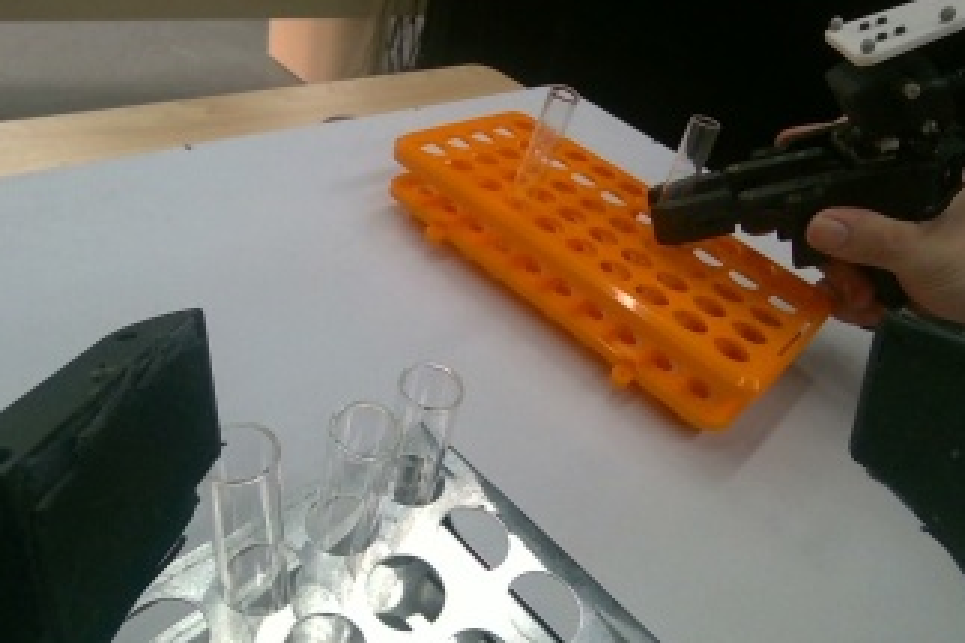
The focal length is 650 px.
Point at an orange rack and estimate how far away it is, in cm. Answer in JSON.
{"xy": [697, 312], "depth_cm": 31.7}
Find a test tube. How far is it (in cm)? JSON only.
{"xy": [431, 390], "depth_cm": 15.4}
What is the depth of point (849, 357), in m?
0.408
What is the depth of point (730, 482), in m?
0.304
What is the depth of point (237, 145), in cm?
43.4
